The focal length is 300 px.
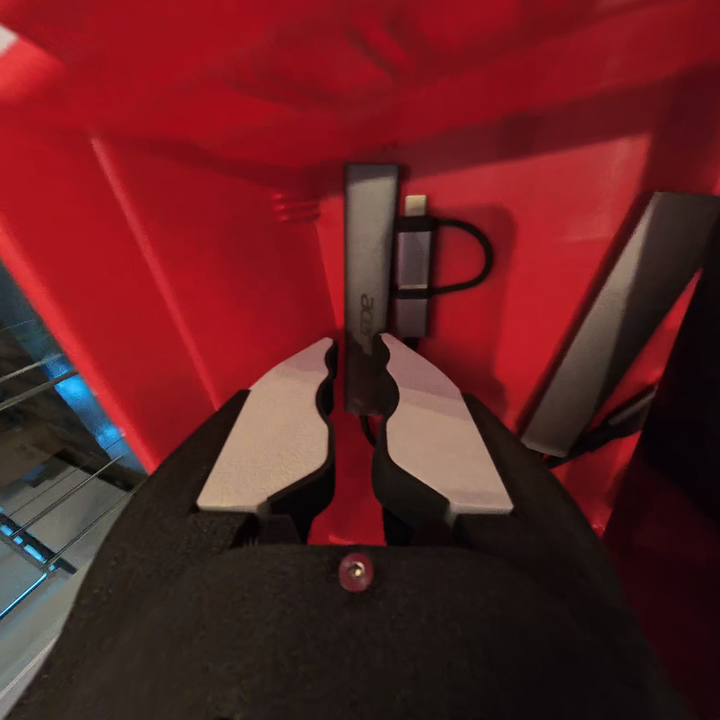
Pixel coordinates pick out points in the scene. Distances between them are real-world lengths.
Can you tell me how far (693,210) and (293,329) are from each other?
0.136 metres

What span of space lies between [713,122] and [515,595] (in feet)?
0.407

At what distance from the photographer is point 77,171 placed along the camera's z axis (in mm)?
69

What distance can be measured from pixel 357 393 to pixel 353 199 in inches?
3.48

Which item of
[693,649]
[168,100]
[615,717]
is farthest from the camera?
[693,649]

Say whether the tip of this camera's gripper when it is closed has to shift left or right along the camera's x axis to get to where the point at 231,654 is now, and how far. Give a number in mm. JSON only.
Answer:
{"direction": "left", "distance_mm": 16}

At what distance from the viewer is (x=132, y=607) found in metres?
0.048

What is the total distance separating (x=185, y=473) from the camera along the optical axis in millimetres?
68

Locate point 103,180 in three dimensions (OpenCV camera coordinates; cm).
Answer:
(-6.3, -4.4, 7.4)

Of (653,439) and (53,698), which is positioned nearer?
(53,698)

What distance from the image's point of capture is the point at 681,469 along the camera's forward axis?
0.312 ft

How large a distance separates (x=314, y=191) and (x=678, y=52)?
4.42 inches

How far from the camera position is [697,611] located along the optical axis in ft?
0.284

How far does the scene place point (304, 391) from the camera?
0.094 meters

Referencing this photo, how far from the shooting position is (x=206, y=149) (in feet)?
0.294

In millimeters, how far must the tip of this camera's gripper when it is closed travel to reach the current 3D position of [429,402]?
61

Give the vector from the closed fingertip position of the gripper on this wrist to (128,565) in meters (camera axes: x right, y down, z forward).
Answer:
(-0.040, 0.045, -0.091)

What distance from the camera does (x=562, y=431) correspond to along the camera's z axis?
12.6 cm

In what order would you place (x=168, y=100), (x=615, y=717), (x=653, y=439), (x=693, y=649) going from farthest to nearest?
1. (x=653, y=439)
2. (x=693, y=649)
3. (x=168, y=100)
4. (x=615, y=717)

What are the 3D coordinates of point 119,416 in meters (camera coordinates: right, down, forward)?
(-0.067, 0.016, 0.084)

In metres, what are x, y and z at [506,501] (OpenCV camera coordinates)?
(0.031, 0.030, 0.064)

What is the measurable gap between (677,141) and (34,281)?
0.544 feet

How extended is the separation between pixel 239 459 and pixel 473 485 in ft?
0.179

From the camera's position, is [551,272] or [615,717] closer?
[615,717]

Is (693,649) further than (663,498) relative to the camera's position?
No

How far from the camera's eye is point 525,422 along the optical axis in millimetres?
137

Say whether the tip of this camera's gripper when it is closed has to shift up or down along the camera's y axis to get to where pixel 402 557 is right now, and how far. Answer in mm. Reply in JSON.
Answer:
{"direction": "down", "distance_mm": 42}
